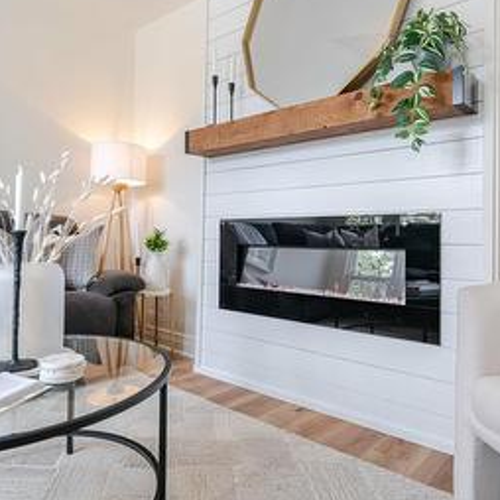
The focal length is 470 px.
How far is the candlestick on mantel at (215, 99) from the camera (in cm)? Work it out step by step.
Endpoints: (215, 74), (215, 124)
Physical size ~ 27.6 cm
Size in pixels = 124 - 74 = 50 px
Depth = focal length * physical size / size in pixels = 470 * 27.6 / 50 = 259.4 cm
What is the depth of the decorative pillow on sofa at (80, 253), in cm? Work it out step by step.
Endpoints: (94, 226), (84, 288)
Physical size ~ 33.2 cm
Size in pixels = sqrt((94 - 84)**2 + (288 - 226)**2) = 63 px
Depth = focal length * physical size / size in pixels = 470 * 33.2 / 63 = 247.7 cm
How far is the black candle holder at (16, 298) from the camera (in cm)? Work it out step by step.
Endpoints: (22, 230), (21, 371)
Physical size ~ 36.2 cm
Size in pixels = sqrt((22 - 21)**2 + (371 - 230)**2) = 141 px
Depth = focal length * physical size / size in pixels = 470 * 36.2 / 141 = 120.7 cm
